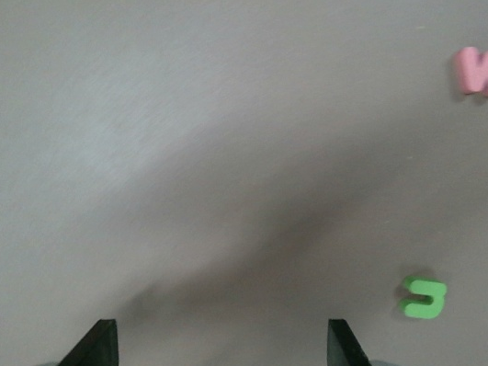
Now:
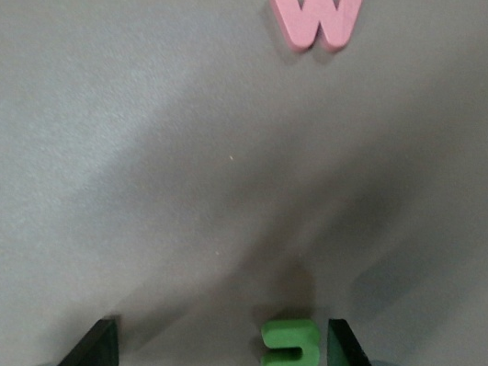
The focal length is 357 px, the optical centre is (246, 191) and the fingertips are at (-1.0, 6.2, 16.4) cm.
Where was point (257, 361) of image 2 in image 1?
[396, 302]
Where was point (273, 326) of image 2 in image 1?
[416, 278]
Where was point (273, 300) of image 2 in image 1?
[420, 261]
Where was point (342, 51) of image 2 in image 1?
out of view
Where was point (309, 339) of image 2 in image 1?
[440, 291]
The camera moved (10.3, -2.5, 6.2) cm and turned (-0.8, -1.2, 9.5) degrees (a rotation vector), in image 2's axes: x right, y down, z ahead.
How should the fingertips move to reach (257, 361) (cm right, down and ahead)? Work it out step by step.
Match in image 1: (396, 302)
Lens distortion: small
Without the rotation = (396, 302) rotated by (0.8, 1.2, -9.5) degrees = (420, 271)
Shift in x = 420 − 257 = 163 px
Pixels from centre = 420 − 246 = 174 px
Depth = (focal length × move right − pixels from centre × move ahead) / shift = (357 × 10.3 − 174 × 6.2) / 163 = (3677.1 − 1078.8) / 163 = 2598.3 / 163 = 15.9 cm
Right of the camera = (x − centre x) × depth / focal length = (257 − 246) × 15.9 / 357 = 0.5 cm
Down from the camera = (y − centre y) × depth / focal length = (361 − 191) × 15.9 / 357 = 7.6 cm
Offset = (right, down, depth) − fingertips = (0.5, 7.6, 15.9) − (-1.0, 6.2, 16.4) = (1.5, 1.4, -0.5) cm
Would closing now pinch that exact spot? maybe
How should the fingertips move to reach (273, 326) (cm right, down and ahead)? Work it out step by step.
Match in image 1: (416, 278)
Lens distortion: small
Without the rotation = (416, 278) rotated by (0.8, 1.2, -9.5) degrees = (437, 244)
Shift in x = 437 − 273 = 164 px
Pixels from centre = 437 − 246 = 191 px
Depth = (focal length × move right − pixels from centre × move ahead) / shift = (357 × 10.3 − 191 × 6.2) / 164 = (3677.1 − 1184.2) / 164 = 2492.9 / 164 = 15.2 cm
Right of the camera = (x − centre x) × depth / focal length = (273 − 246) × 15.2 / 357 = 1.1 cm
Down from the camera = (y − centre y) × depth / focal length = (326 − 191) × 15.2 / 357 = 5.7 cm
Offset = (right, down, depth) − fingertips = (1.1, 5.7, 15.2) − (-1.0, 6.2, 16.4) = (2.1, -0.5, -1.2) cm
Would closing now pinch that exact spot? maybe
